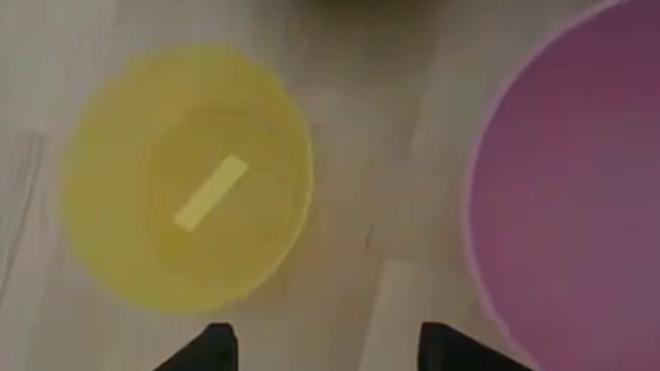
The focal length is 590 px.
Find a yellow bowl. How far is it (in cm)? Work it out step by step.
Pixel: (190, 200)
Endpoints: (187, 48), (187, 311)
Size in pixels = 311 − 48 = 263 px
Real size ≈ 12.4 cm
Distance = focal length × real size / size in pixels = 590 × 12.4 / 263 = 27.8 cm
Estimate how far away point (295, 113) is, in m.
0.272
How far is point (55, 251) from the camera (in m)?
0.321
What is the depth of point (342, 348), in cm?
28.0
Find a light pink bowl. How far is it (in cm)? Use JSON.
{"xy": [657, 202], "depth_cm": 25.4}
